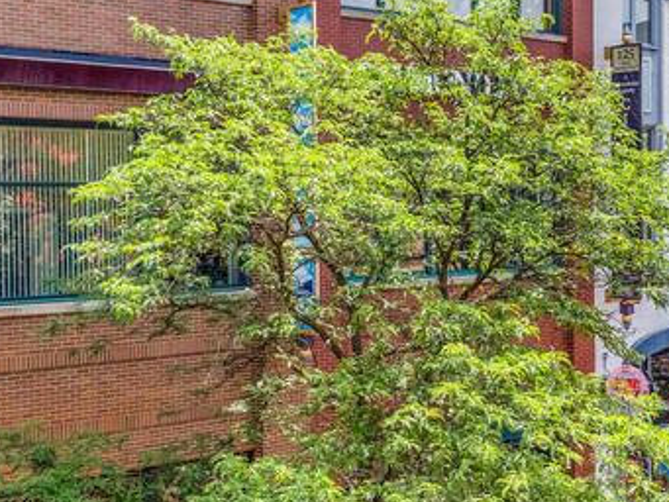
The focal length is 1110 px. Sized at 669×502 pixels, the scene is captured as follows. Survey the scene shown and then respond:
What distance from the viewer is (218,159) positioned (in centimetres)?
1151

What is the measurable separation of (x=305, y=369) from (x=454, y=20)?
4383 millimetres

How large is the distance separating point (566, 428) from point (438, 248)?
3.27m

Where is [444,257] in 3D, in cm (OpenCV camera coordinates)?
(123, 8, 1229)

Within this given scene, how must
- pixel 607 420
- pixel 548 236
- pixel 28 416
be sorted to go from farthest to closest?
pixel 28 416, pixel 548 236, pixel 607 420

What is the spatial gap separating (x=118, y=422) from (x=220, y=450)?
204 centimetres

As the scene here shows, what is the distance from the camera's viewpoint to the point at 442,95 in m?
12.7

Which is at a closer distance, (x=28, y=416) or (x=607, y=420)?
(x=607, y=420)

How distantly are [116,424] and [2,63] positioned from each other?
4.93 meters

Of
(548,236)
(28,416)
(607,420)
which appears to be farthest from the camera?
(28,416)

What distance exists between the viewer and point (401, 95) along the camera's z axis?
12667mm

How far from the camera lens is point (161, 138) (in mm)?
11205

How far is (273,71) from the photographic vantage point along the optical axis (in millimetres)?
11469

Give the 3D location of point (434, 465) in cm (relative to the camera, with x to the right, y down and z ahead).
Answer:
(91, 193, 992)

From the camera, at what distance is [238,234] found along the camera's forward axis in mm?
10701

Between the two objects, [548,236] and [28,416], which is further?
[28,416]

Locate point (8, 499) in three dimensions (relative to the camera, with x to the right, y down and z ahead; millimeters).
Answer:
(-3411, 2610, 11925)

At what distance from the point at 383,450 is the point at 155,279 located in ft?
9.59

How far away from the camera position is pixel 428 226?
11.2m

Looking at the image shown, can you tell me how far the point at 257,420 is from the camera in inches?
496

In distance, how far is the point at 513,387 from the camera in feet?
32.8

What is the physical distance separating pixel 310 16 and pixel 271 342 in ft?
15.4
